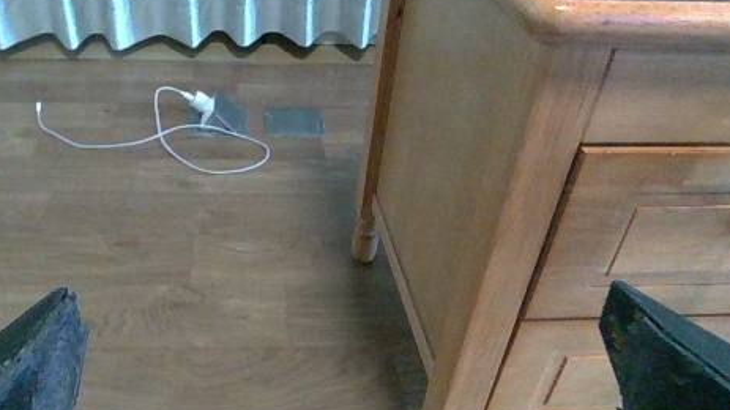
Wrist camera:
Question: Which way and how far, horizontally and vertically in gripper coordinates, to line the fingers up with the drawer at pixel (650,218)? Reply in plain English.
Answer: Aligning the claw with the drawer at pixel (650,218) in the gripper frame takes 24.6 centimetres to the right and 16.0 centimetres down.

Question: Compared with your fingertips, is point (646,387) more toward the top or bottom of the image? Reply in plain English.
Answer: Point (646,387) is nearer the bottom of the image than the fingertips.

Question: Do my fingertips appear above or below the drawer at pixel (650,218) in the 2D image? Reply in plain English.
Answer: In the 2D image, the fingertips are below the drawer at pixel (650,218).

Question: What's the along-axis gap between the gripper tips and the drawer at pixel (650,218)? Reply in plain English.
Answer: Ignoring sideways offset, the drawer at pixel (650,218) is ahead of the fingertips along the approach axis by 27.6 centimetres.

